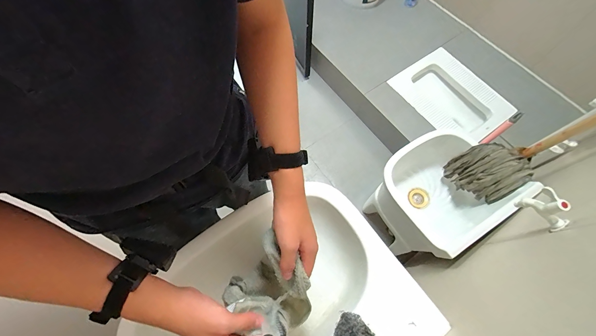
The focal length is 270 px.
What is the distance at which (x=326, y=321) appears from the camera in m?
0.645

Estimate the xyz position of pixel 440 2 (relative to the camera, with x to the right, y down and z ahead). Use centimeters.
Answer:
(88.7, -102.7, 166.7)

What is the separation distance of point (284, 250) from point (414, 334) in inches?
14.05

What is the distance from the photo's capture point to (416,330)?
0.530m

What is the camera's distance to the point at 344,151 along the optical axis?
5.492 ft

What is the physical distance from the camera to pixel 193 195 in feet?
1.516

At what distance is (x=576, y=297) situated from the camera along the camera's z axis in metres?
0.603

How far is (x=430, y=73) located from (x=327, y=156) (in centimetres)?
76.4

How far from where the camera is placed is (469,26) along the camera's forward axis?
1.606 metres

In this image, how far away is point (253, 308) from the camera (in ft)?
1.270

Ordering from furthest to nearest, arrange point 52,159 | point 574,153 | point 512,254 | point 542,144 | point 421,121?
point 421,121 → point 574,153 → point 542,144 → point 512,254 → point 52,159

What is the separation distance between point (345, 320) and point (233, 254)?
0.935 ft

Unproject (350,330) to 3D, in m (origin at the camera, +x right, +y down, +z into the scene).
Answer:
(0.099, 0.306, 0.507)

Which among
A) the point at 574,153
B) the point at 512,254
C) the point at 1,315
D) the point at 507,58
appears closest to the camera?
the point at 1,315

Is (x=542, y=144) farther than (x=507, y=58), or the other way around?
(x=507, y=58)

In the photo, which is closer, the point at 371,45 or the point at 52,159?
the point at 52,159

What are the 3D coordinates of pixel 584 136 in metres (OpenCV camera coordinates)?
(1.111, -0.122, 1.042)

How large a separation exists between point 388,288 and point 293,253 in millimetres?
297

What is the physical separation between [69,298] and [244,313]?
0.202 m

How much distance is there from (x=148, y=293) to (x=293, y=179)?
0.231m

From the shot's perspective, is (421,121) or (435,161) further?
(421,121)

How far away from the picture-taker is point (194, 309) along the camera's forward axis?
0.336m

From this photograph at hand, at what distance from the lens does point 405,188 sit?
1.196 metres
